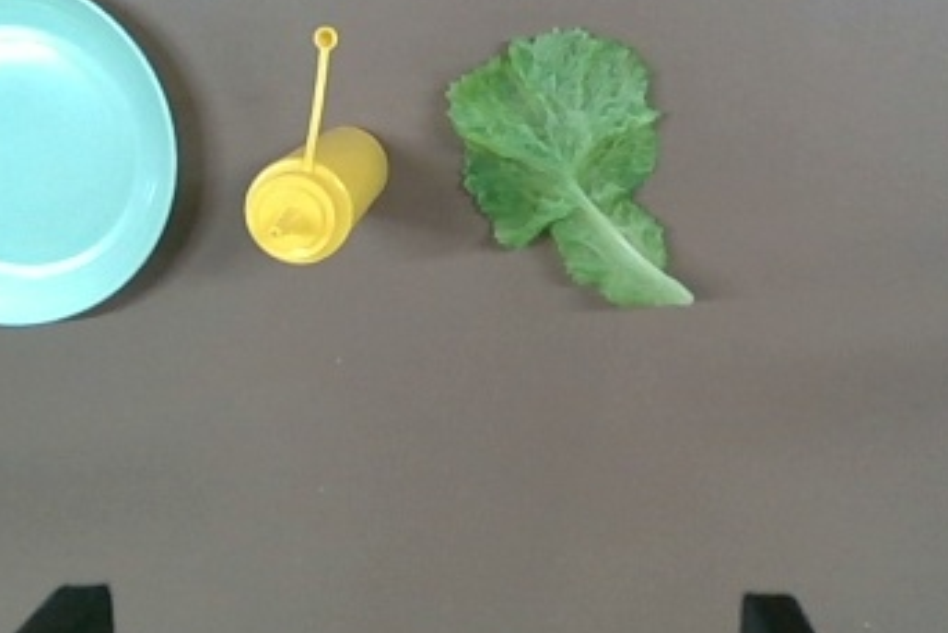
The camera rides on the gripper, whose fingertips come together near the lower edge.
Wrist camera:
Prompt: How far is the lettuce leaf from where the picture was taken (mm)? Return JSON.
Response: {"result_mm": 590}

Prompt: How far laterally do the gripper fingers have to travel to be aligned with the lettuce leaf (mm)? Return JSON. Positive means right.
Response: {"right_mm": 45}

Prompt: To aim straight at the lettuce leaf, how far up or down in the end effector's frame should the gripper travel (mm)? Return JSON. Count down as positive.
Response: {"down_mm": -48}

